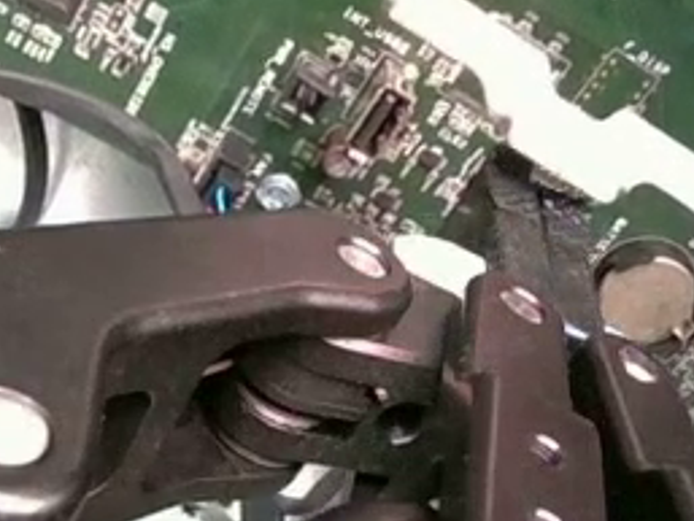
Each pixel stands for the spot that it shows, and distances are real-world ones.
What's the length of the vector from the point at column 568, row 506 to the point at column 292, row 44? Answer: 12.4 centimeters
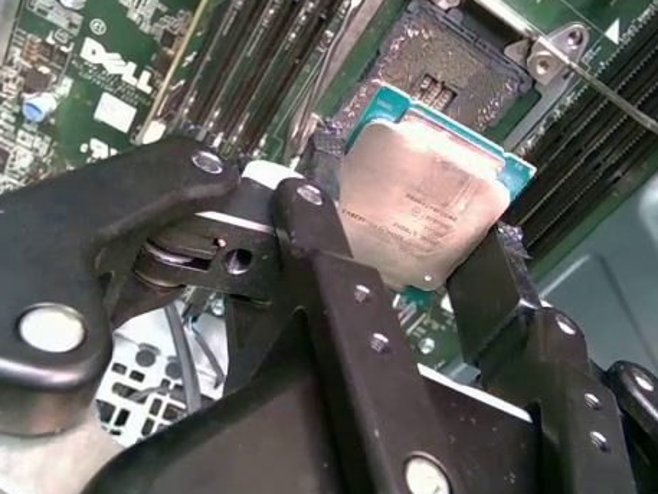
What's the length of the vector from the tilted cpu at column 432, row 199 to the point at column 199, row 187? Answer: 6.3 centimeters
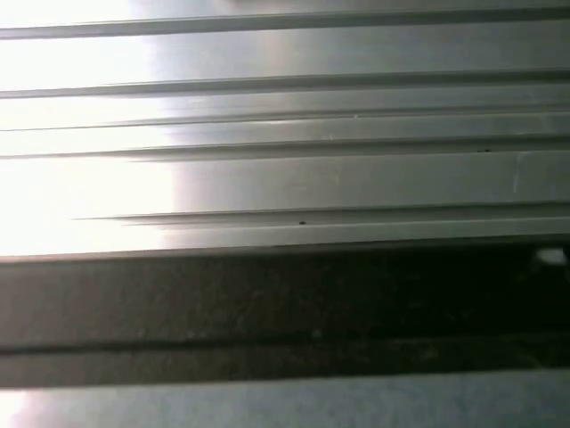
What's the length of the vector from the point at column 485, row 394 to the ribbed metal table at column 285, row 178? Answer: 15.6 centimeters
